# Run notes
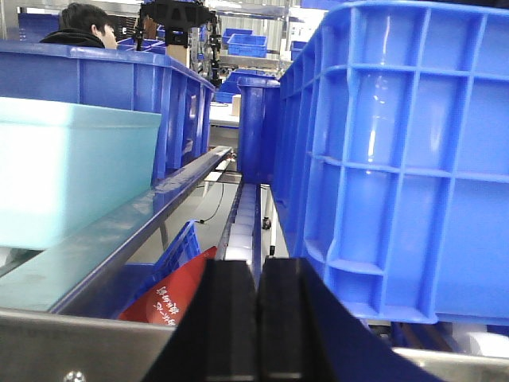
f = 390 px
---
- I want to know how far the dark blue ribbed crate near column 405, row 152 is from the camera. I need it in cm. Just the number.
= 20.9
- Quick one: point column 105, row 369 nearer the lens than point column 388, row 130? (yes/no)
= yes
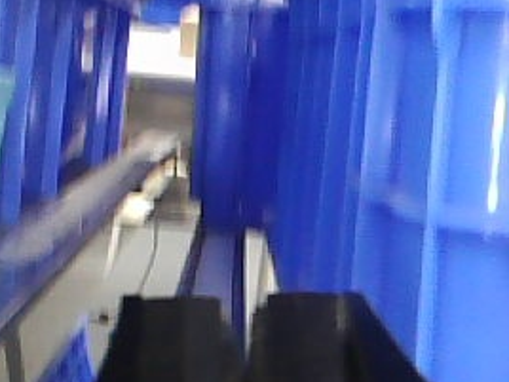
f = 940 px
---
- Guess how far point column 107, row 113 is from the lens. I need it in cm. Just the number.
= 79.4
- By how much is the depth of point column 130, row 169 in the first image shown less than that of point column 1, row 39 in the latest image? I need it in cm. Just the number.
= 11.2
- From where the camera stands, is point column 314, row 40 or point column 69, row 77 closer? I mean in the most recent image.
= point column 314, row 40
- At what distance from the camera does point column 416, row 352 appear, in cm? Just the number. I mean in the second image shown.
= 23.0
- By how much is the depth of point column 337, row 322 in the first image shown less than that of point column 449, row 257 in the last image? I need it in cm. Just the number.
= 15.5
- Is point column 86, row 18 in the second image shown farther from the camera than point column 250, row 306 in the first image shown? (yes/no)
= yes
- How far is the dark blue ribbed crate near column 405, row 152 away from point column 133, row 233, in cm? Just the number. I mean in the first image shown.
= 21.6
